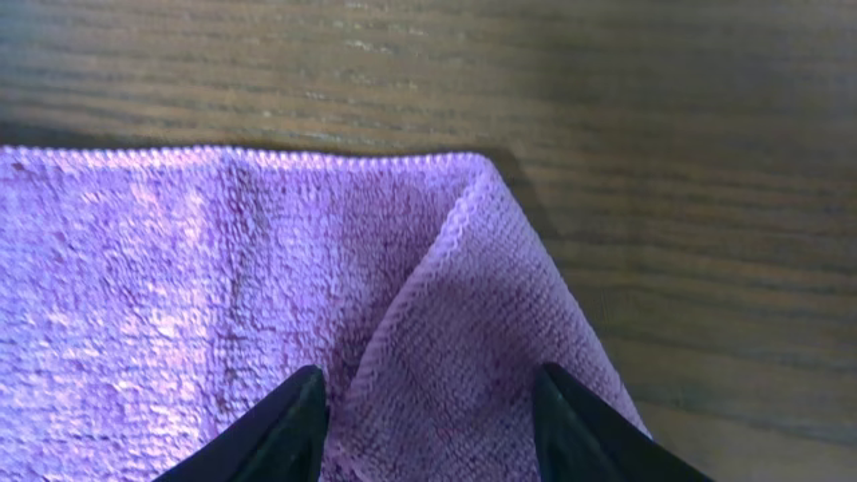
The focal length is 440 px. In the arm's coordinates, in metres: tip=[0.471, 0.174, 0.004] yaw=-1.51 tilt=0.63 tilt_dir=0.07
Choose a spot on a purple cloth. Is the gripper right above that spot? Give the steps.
Purple cloth: pixel (212, 267)
Going straight down, the gripper lands at: (423, 397)
Gap right in the image ~ -0.055 m
Gap up in the image ~ 0.030 m
Image right, in the arm's axes = (cos(yaw), sin(yaw)) = (cos(-1.51), sin(-1.51)) = (0.061, -0.998)
Image up, in the arm's axes = (-sin(yaw), cos(yaw)) = (0.998, 0.061)
Move = gap right * image right + gap up * image up = -0.055 * (0.061, -0.998) + 0.030 * (0.998, 0.061) = (0.027, 0.057) m
Target = tip + move = (0.471, 0.174) + (0.027, 0.057) = (0.498, 0.231) m
Length of the move = sqrt(0.027**2 + 0.057**2) = 0.063 m
Lined up (within 0.02 m)? 0.063 >= 0.02, so no
